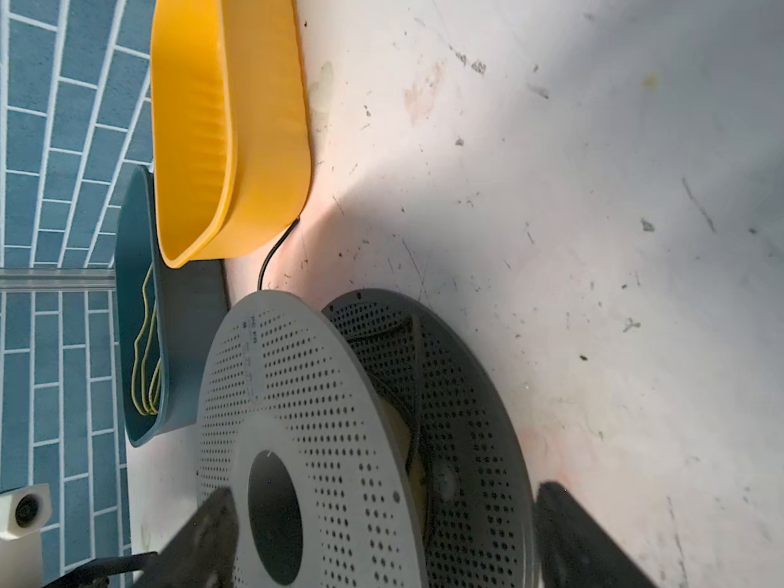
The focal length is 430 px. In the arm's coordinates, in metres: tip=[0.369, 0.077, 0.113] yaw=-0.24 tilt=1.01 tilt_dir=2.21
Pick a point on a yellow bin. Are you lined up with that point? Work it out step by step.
Yellow bin: at (229, 111)
Spot straight below the gripper: (584, 427)
Error right in the picture: about -0.164 m
Error up in the picture: about 0.149 m
Picture right, in the arm's axes = (cos(yaw), sin(yaw)) = (cos(-0.24), sin(-0.24)) = (0.971, -0.238)
Picture up, in the arm's axes = (-sin(yaw), cos(yaw)) = (0.238, 0.971)
Move = error right * picture right + error up * picture up = -0.164 * (0.971, -0.238) + 0.149 * (0.238, 0.971) = (-0.124, 0.184) m
New position = tip + move = (0.369, 0.077) + (-0.124, 0.184) = (0.245, 0.261) m
Length of the move = sqrt((-0.124)^2 + 0.184^2) = 0.222 m
Lined up (within 0.02 m)? 0.222 >= 0.02, so no
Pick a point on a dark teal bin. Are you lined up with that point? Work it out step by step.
Dark teal bin: at (191, 289)
Spot straight below the gripper: (584, 427)
Error right in the picture: about -0.326 m
Error up in the picture: about 0.057 m
Picture right, in the arm's axes = (cos(yaw), sin(yaw)) = (cos(-0.24), sin(-0.24)) = (0.971, -0.238)
Picture up, in the arm's axes = (-sin(yaw), cos(yaw)) = (0.238, 0.971)
Move = error right * picture right + error up * picture up = -0.326 * (0.971, -0.238) + 0.057 * (0.238, 0.971) = (-0.303, 0.133) m
New position = tip + move = (0.369, 0.077) + (-0.303, 0.133) = (0.066, 0.210) m
Length of the move = sqrt((-0.303)^2 + 0.133^2) = 0.331 m
Lined up (within 0.02 m)? 0.331 >= 0.02, so no
